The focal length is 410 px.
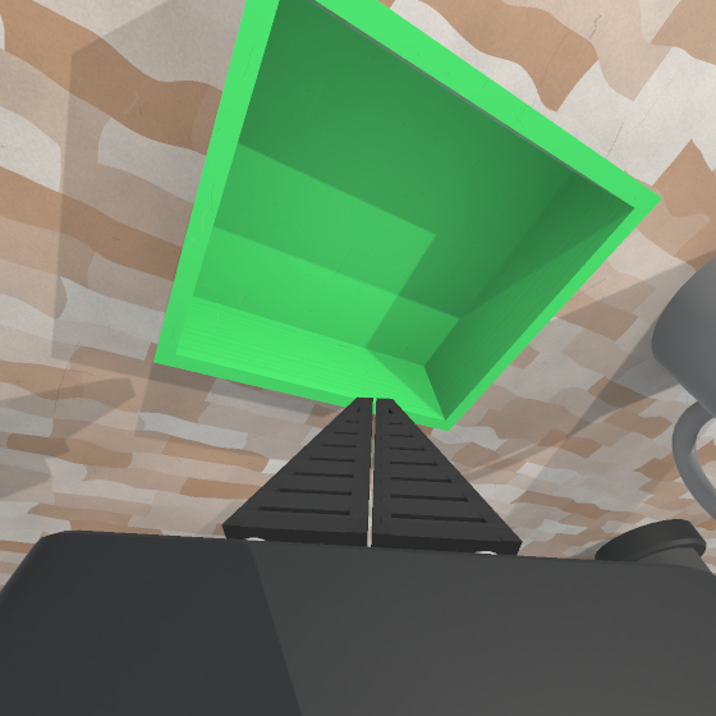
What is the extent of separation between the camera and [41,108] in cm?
10.9

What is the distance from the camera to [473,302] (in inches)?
6.57

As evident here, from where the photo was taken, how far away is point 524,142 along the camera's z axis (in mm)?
129

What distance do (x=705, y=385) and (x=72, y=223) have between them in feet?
0.815

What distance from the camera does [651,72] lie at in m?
0.124

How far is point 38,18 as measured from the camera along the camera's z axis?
0.098 metres

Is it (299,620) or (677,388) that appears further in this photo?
(677,388)

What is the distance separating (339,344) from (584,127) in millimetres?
111

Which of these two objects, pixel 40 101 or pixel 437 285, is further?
pixel 437 285

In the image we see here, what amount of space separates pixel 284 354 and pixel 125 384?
7.7cm

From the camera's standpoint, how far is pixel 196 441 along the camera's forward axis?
0.203m

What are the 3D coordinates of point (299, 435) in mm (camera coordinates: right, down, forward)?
(-30, 40, 212)

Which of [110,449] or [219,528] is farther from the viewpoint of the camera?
[219,528]

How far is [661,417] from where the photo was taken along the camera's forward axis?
25.0 centimetres

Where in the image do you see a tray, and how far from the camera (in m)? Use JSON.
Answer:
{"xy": [381, 217], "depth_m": 0.139}

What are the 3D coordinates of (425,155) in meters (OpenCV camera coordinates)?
(0.021, -0.063, 0.127)

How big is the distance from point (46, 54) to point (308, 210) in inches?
2.91

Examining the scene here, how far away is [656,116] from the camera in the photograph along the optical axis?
5.24 inches
